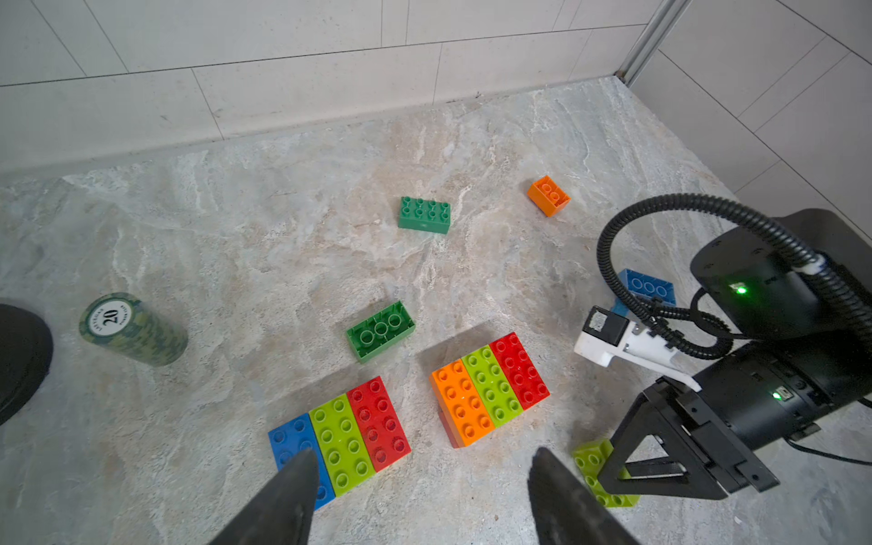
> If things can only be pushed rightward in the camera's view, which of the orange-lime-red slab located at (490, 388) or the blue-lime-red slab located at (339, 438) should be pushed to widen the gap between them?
The orange-lime-red slab.
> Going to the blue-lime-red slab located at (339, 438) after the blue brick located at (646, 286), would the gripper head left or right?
Left.
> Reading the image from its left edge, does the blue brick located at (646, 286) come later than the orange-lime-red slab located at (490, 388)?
Yes.
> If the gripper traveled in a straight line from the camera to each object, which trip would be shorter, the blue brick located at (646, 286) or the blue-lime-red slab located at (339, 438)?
The blue-lime-red slab.
